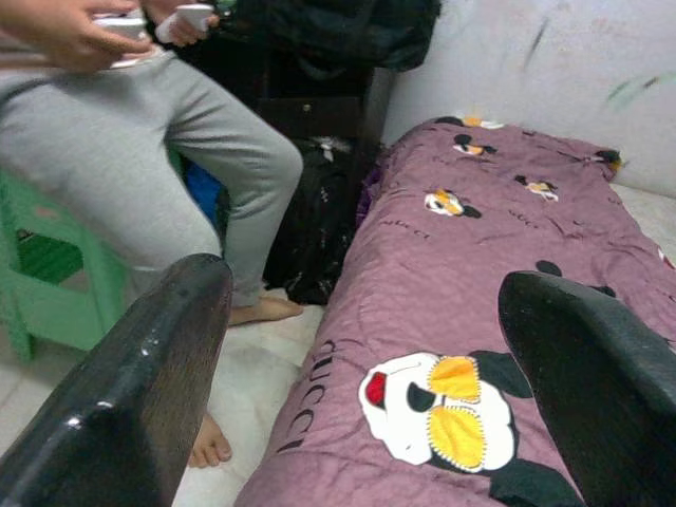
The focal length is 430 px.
Seen from the camera, the point at (43, 248) lies at a depth of 877 mm.
Seen from the camera, the point at (562, 445) lies at a depth of 80 mm.
Seen from the camera, the point at (69, 262) lies at a depth of 925 mm.
Seen from the camera, the point at (300, 281) lies at a depth of 1184 mm.
Seen from the camera, the point at (642, 204) lies at a depth of 1236 mm.
Seen from the camera, the point at (523, 439) lies at a depth of 452 mm.
From the lens, the point at (521, 466) is about 423 mm away.
